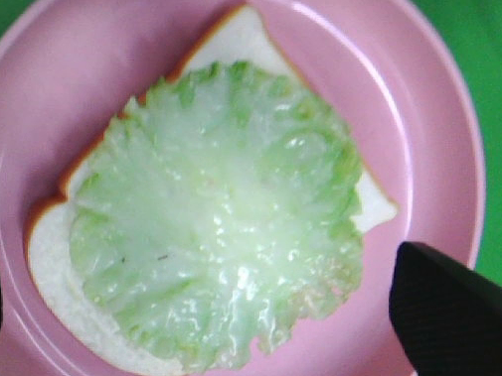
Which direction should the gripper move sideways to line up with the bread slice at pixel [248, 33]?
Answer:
Right
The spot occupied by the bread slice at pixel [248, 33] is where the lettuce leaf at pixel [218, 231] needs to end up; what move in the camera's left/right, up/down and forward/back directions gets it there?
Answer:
1.1 centimetres right; 7.7 centimetres up; 0.2 centimetres back
